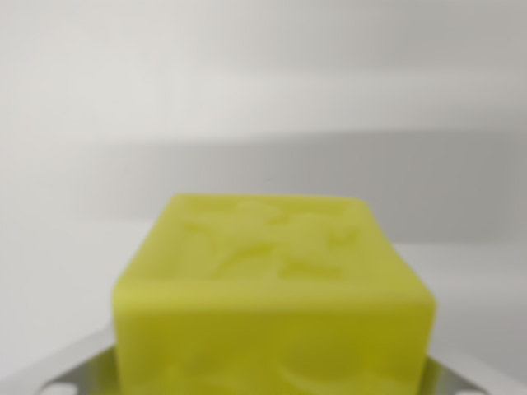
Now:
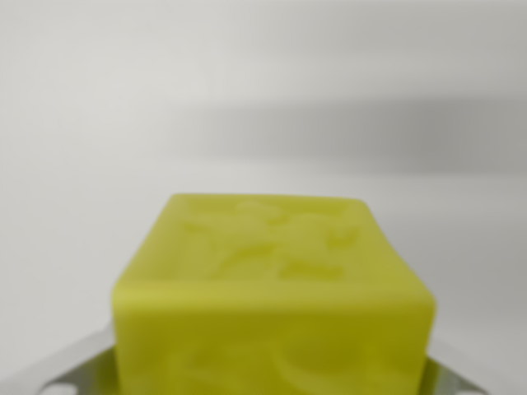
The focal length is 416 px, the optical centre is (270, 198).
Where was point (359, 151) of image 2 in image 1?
[414, 200]
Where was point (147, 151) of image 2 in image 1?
[64, 203]
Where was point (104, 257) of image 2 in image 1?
[8, 363]
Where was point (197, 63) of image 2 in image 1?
[141, 56]
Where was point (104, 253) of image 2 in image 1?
[7, 359]
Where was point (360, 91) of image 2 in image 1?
[419, 103]
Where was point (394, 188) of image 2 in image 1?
[469, 258]
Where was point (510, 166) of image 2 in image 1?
out of view
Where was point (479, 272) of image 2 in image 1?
out of view
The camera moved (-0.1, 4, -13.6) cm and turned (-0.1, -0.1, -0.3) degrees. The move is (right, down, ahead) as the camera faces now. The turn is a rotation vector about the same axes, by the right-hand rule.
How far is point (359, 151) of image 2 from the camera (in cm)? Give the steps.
Match in image 1: (414, 200)
Lens distortion: small
Corrected for the turn = (414, 200) rotated by (0.1, 0.1, 0.3) degrees = (415, 200)
Shift in x = 415 - 359 = 56 px
Pixels from centre = 415 - 270 = 145 px
Depth = (focal length * move right - pixels from centre * move ahead) / shift = (416 * (-0.1) - 145 * (-13.6)) / 56 = (-41.6 - (-1972)) / 56 = 1930.4 / 56 = 34.5 cm
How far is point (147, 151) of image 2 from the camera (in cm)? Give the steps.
Match in image 1: (64, 203)
Lens distortion: small
Corrected for the turn = (64, 203) rotated by (0.1, 0.1, 0.3) degrees = (65, 201)
Shift in x = 65 - 147 = -82 px
Pixels from centre = 65 - 270 = -205 px
Depth = (focal length * move right - pixels from centre * move ahead) / shift = (416 * (-0.1) - (-205) * (-13.6)) / (-82) = (-41.6 - 2788) / (-82) = -2829.6 / (-82) = 34.5 cm
